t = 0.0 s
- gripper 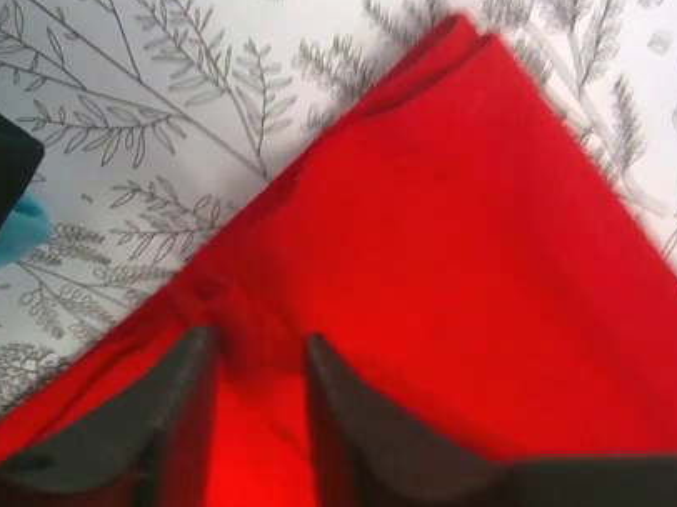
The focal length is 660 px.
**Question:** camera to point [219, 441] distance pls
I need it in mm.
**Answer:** 202 millimeters

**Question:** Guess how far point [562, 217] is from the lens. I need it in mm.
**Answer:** 193 millimeters

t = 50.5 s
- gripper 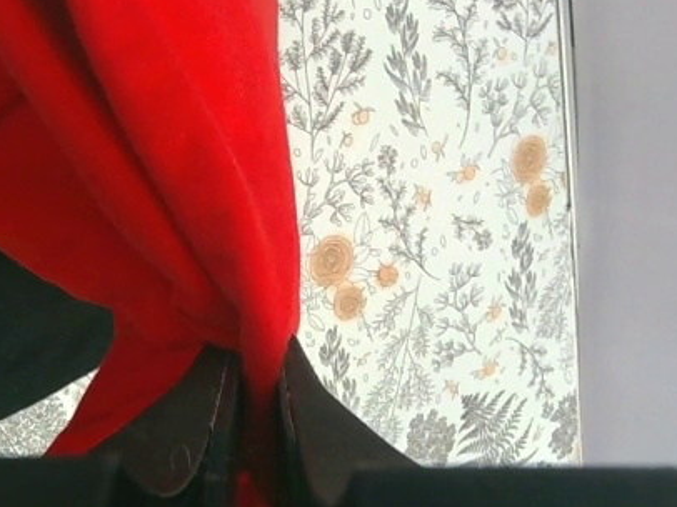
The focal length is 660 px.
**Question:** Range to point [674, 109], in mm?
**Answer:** 513 millimeters

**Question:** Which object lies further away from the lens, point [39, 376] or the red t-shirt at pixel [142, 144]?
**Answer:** point [39, 376]

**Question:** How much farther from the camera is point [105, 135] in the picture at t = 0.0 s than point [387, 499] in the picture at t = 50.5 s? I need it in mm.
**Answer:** 122 millimeters

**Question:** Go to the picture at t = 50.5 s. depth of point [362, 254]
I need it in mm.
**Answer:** 508 millimeters

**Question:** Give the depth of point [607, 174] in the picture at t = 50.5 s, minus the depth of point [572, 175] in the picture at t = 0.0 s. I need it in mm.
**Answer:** 402 millimeters

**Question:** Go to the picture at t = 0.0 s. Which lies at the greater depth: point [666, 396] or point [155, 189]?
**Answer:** point [666, 396]

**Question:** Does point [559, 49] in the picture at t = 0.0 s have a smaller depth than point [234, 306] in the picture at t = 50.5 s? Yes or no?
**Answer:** no

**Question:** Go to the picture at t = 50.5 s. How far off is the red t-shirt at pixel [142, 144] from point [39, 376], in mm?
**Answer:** 284 millimeters

